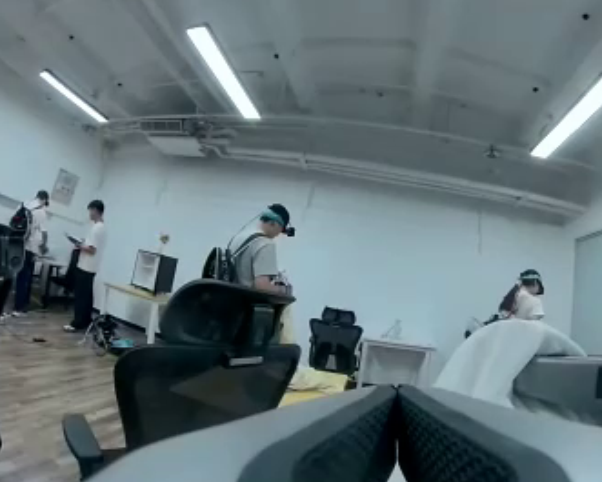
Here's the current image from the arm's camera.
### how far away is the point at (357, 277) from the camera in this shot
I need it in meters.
3.78 meters

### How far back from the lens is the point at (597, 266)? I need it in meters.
2.14 meters

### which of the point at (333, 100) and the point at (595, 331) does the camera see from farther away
the point at (333, 100)

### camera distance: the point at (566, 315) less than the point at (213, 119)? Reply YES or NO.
YES

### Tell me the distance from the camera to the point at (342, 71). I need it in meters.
3.31 meters

